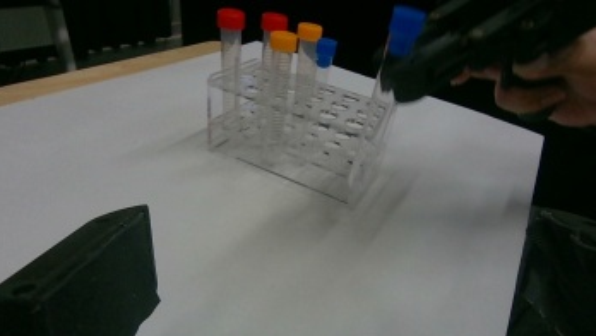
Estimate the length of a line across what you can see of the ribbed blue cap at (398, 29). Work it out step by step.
Physical span ≈ 1.6 cm
Edges: (388, 27), (418, 35)
Span in pixels = √((418 - 388)² + (35 - 27)²) = 31 px
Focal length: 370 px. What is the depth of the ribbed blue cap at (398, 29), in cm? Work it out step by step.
Depth = focal length · physical span / span in pixels = 370 · 1.6 / 31 = 19.1 cm
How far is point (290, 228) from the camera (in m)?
0.294
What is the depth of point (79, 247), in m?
0.068
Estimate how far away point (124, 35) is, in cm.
224.1
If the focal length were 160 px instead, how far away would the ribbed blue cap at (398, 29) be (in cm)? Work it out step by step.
Depth = focal length · physical span / span in pixels = 160 · 1.6 / 31 = 8.3 cm
